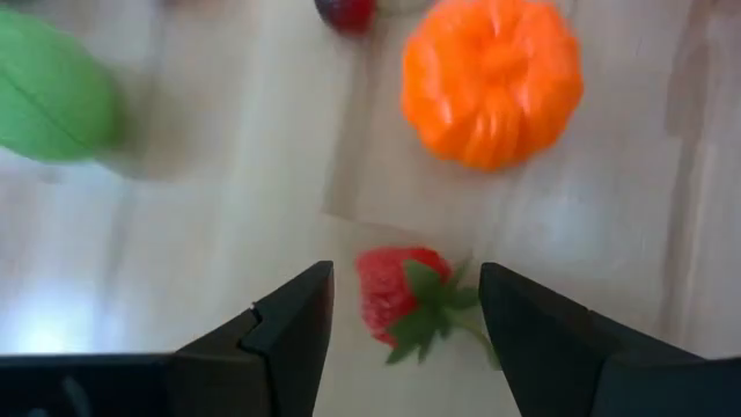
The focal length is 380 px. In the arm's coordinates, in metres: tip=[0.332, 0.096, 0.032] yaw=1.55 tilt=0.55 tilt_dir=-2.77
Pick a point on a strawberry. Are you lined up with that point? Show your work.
Strawberry: at (398, 298)
Where the gripper would land: (408, 277)
Offset right in the image ≈ -0.003 m
Offset up in the image ≈ -0.005 m
Image right, in the arm's axes = (cos(yaw), sin(yaw)) = (cos(1.55), sin(1.55)) = (0.021, 1.000)
Image up, in the arm's axes = (-sin(yaw), cos(yaw)) = (-1.000, 0.021)
Move = offset right × image right + offset up × image up = -0.003 × (0.021, 1.000) + (-0.005) × (-1.000, 0.021) = (0.005, -0.003) m
Goal = tip + move = (0.332, 0.096) + (0.005, -0.003) = (0.337, 0.093) m
Distance to move = √(0.005² + (-0.003)²) = 0.006 m
Lined up (within 0.02 m)? 0.006 < 0.02, so yes
